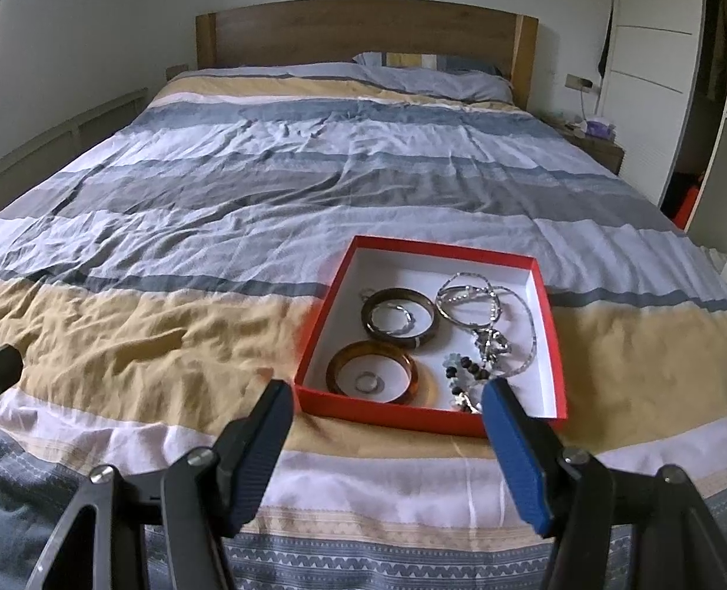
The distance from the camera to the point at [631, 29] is 108.6 cm.
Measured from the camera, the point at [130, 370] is 27.4 cm away.
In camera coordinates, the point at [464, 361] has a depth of 30.2 cm.
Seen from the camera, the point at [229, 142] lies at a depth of 80.1 cm.
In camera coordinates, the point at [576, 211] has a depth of 52.6 cm.
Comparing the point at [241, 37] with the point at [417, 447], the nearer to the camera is the point at [417, 447].
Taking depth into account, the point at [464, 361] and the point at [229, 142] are 78.6 cm apart.
